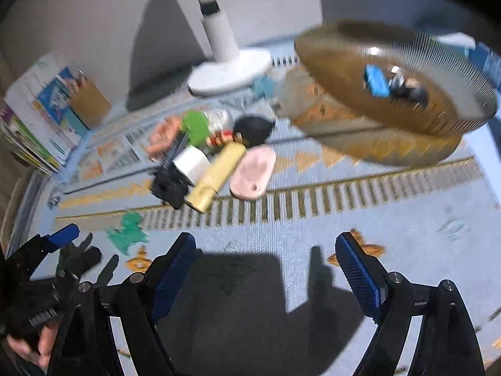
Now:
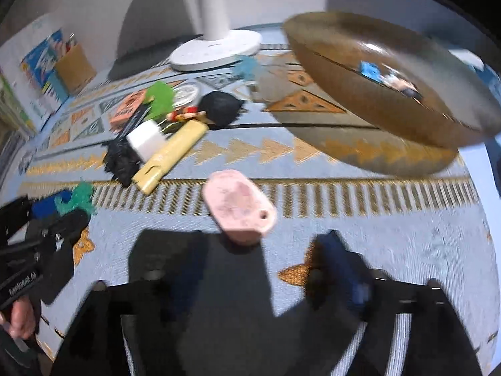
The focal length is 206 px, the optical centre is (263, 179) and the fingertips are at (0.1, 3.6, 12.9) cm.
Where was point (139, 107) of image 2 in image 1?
[176, 135]
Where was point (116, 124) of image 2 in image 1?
[153, 152]
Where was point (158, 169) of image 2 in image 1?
[210, 189]
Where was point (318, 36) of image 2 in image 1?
[325, 48]
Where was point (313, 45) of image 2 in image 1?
[322, 59]
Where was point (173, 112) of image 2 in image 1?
[211, 137]
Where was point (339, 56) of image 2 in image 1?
[346, 65]
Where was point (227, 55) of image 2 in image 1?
[242, 75]
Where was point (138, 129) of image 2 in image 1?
[183, 155]
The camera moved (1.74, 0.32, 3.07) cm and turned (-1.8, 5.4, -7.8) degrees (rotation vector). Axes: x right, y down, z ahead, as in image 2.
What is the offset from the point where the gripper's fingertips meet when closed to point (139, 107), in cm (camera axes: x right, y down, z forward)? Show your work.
Match in image 1: (176, 135)
Lens distortion: too large to triangulate
Depth ≈ 17.7 cm
Right of the camera ≈ -13.0 cm
Down from the camera ≈ -7.5 cm
From the fingertips = (right, down, depth) − fingertips = (-13.0, -7.5, 17.7) − (0.1, 3.6, 12.9) = (-13.1, -11.1, 4.8) cm
Would the fingertips close on that exact spot? no
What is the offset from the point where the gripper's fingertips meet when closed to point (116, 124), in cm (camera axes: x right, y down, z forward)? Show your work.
Match in image 1: (153, 152)
Lens distortion: too large to triangulate
Depth ≈ 19.1 cm
Right of the camera ≈ -17.4 cm
Down from the camera ≈ -6.5 cm
From the fingertips = (right, down, depth) − fingertips = (-17.4, -6.5, 19.1) − (0.1, 3.6, 12.9) = (-17.5, -10.1, 6.2) cm
Would the fingertips close on that exact spot? no
